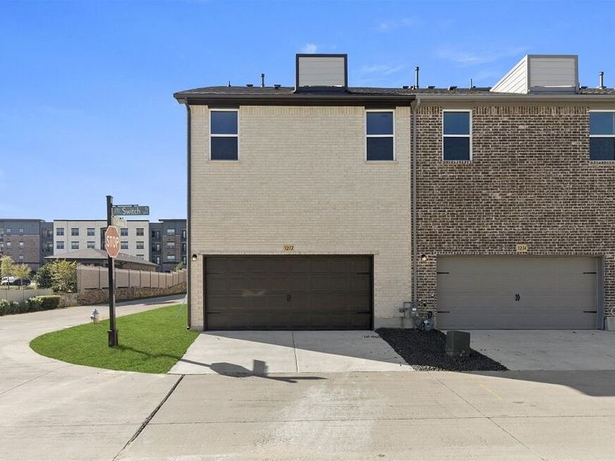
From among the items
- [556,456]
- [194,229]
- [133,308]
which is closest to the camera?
[556,456]

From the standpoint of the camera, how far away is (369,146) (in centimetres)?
1394

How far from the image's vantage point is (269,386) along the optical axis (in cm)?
774

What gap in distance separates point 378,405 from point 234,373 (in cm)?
311

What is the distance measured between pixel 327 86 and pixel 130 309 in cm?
1705

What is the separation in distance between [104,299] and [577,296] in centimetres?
3064

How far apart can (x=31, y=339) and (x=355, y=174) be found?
34.6 ft

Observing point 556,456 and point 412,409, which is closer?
point 556,456

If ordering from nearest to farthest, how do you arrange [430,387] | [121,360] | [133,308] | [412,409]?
[412,409]
[430,387]
[121,360]
[133,308]

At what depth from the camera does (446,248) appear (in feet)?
45.1

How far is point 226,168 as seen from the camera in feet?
44.5

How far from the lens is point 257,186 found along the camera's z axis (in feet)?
44.5

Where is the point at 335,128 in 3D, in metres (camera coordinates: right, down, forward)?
(0.86, -3.14, 13.76)

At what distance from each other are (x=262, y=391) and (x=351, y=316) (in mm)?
6707

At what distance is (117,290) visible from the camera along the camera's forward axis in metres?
34.0

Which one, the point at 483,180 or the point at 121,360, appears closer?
the point at 121,360

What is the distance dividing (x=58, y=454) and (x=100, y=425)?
86cm

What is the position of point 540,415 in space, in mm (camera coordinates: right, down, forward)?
(3299, 2615, 6365)

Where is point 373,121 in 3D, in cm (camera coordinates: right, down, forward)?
(208, -344, 1403)

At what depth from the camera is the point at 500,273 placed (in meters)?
14.0

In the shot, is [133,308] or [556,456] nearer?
[556,456]

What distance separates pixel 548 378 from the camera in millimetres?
8388

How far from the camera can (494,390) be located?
7554 millimetres
